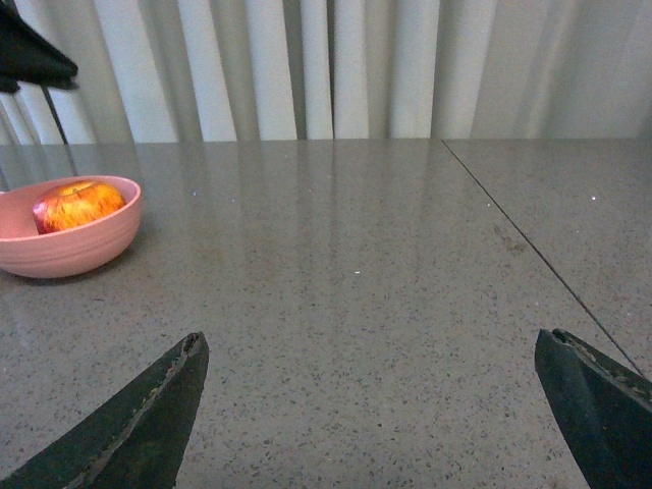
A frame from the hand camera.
Judging from the image, how far is the surface at column 102, row 128 from the surface at column 506, row 102? No need to be exact. Answer in a sentence.
=> The estimated distance from the surface at column 506, row 102 to the surface at column 102, row 128 is 723 millimetres.
Need the camera-distance difference: the surface at column 634, row 253 minus the surface at column 615, row 375. No need to be exact. Answer in a sentence.
=> The distance from the camera to the surface at column 634, row 253 exceeds that to the surface at column 615, row 375 by 296 millimetres.
Does the camera see the surface at column 506, row 102 at a greater distance than the surface at column 493, row 229?
=> yes
